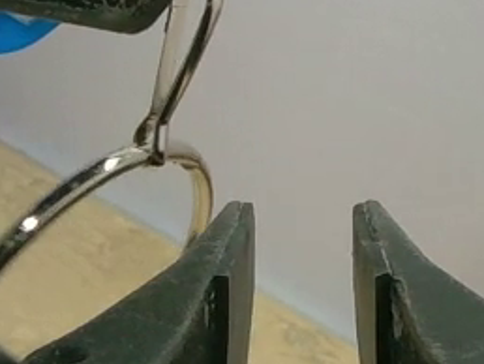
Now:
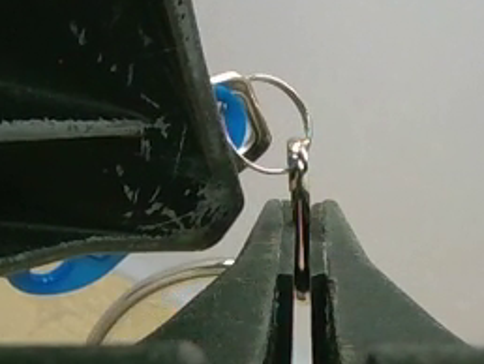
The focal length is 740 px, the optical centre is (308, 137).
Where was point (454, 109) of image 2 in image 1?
[436, 34]
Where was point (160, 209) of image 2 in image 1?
out of view
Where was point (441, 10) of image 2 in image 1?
out of view
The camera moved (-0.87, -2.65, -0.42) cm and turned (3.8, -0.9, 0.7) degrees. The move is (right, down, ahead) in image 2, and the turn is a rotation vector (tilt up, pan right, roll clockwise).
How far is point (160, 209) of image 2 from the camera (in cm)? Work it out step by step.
Match in image 1: out of view, so can't triangulate
Depth: about 11.4 cm
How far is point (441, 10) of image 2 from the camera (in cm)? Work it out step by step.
Match in image 1: out of view, so can't triangulate
Depth: about 69.7 cm
